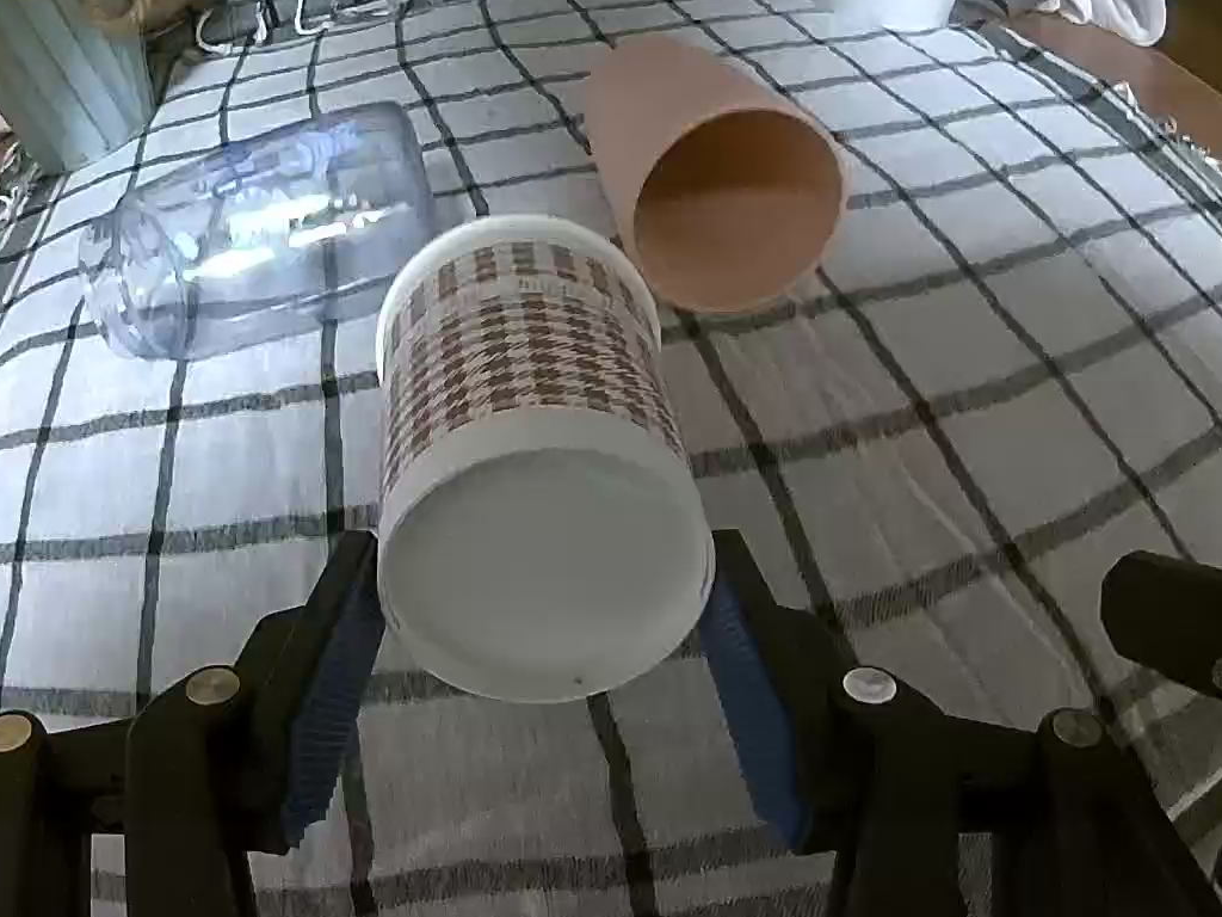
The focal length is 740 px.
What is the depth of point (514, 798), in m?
0.142
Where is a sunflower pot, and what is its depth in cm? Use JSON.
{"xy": [54, 43], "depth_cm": 34.1}
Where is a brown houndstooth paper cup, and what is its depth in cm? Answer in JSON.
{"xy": [544, 560], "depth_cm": 10.5}
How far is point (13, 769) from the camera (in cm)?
5.7
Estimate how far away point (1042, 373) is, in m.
0.204
